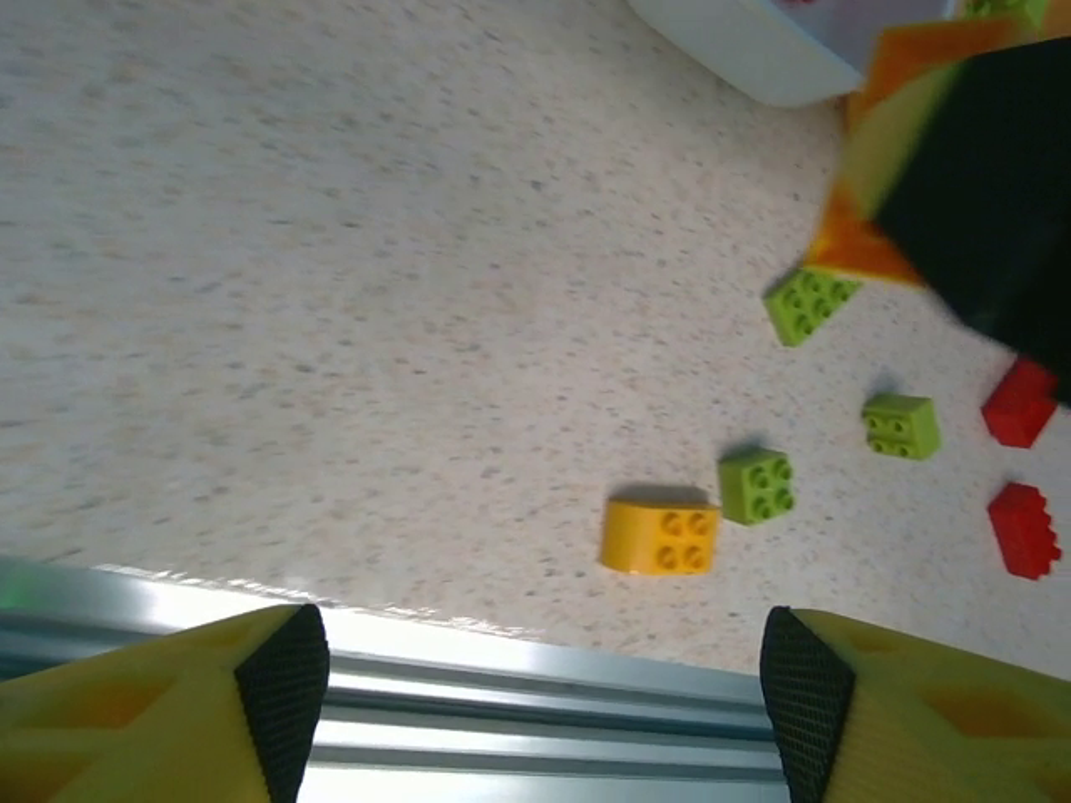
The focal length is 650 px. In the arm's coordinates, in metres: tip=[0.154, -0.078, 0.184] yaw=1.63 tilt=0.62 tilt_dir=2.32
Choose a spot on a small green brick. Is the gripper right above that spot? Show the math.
Small green brick: pixel (757, 477)
Spot straight below the gripper: (326, 453)
Error right in the picture ~ 0.200 m
Error up in the picture ~ -0.025 m
Picture right, in the arm's axes = (cos(yaw), sin(yaw)) = (cos(1.63), sin(1.63)) = (-0.059, 0.998)
Picture up, in the arm's axes = (-sin(yaw), cos(yaw)) = (-0.998, -0.059)
Move = error right * picture right + error up * picture up = 0.200 * (-0.059, 0.998) + (-0.025) * (-0.998, -0.059) = (0.013, 0.201) m
Target = tip + move = (0.154, -0.078) + (0.013, 0.201) = (0.167, 0.123) m
Length of the move = sqrt(0.013**2 + 0.201**2) = 0.201 m
Lined up (within 0.02 m)? 0.201 >= 0.02, so no
